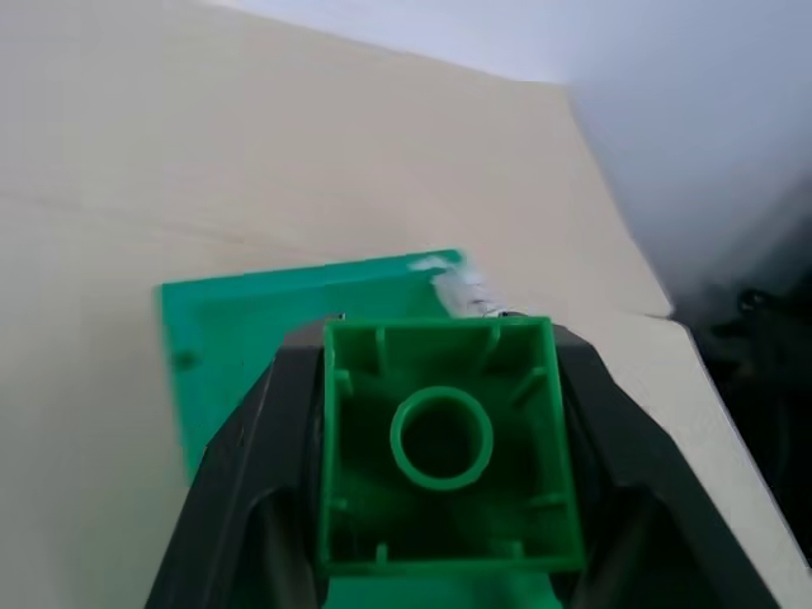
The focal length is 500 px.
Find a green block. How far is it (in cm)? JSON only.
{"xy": [447, 476], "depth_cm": 7.1}
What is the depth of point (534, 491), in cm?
6.7
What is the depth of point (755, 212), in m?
0.819
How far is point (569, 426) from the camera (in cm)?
6.4
